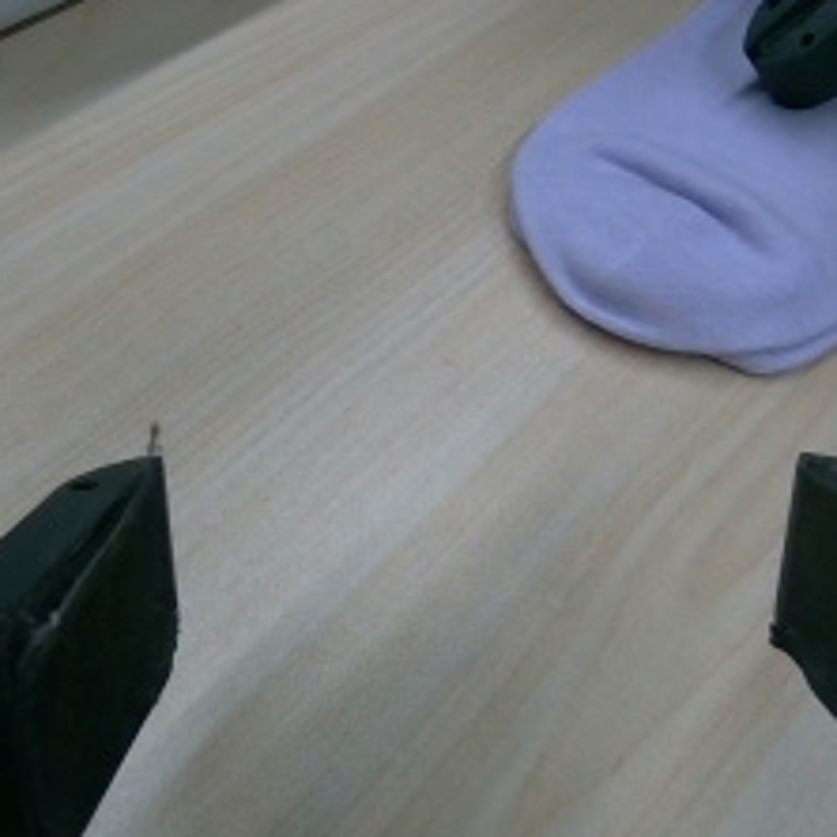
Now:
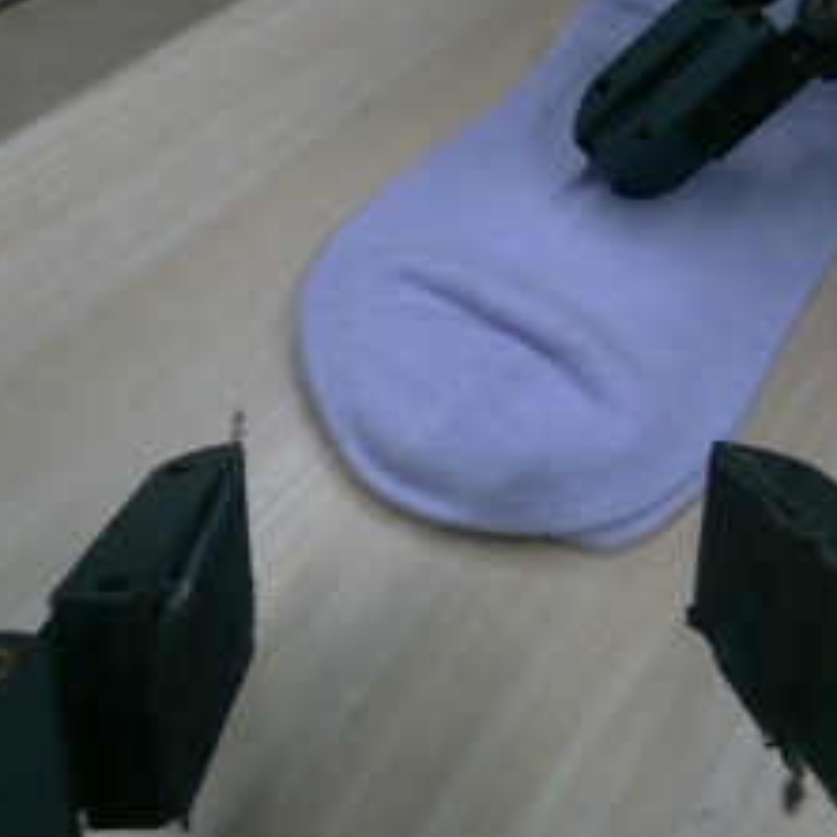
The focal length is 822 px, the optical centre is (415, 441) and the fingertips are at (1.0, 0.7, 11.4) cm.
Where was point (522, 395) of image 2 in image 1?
[699, 243]
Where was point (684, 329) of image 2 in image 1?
out of view
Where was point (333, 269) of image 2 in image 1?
[540, 145]
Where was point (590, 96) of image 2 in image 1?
[759, 14]
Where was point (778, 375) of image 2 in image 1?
out of view
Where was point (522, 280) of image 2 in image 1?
[698, 159]
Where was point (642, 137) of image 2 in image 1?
[806, 42]
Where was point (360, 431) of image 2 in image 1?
[566, 264]
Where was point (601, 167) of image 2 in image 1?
[766, 78]
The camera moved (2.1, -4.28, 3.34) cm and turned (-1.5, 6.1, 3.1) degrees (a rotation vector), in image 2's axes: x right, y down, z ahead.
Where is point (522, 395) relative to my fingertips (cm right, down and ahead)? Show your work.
In image 1: (699, 243)
Lens distortion: small
With the camera's turn undone = (699, 243) rotated by (1.5, -6.1, -3.1) degrees = (594, 214)
Disparity in y = 214 − 395 = -181 px
Pixels from centre = 214 − 441 = -227 px
Depth = (focal length × move down − pixels from centre × move ahead) / disparity = (822 × (-4.28) − (-227) × 3.34) / (-181) = (-3518.16 − (-758.18)) / (-181) = -2759.98 / (-181) = 15.2 cm
Right of the camera = (x − centre x) × depth / focal length = (522 − 415) × 15.2 / 822 = 2.0 cm
Down from the camera = (y − centre y) × depth / focal length = (395 − 441) × 15.2 / 822 = -0.9 cm
Offset = (right, down, depth) − fingertips = (2.0, -0.9, 15.2) − (1.0, 0.7, 11.4) = (1.0, -1.6, 3.8) cm
Between the fingers? no
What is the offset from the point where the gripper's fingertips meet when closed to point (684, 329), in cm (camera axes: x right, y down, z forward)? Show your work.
In image 1: out of view, so can't triangulate
Estimated depth ≈ 16.9 cm
Right of the camera = (x − centre x) × depth / focal length = (684 − 415) × 16.9 / 822 = 5.5 cm
Down from the camera = (y − centre y) × depth / focal length = (329 − 441) × 16.9 / 822 = -2.3 cm
Offset = (right, down, depth) − fingertips = (5.5, -2.3, 16.9) − (1.0, 0.7, 11.4) = (4.5, -3.0, 5.5) cm
Between the fingers? no
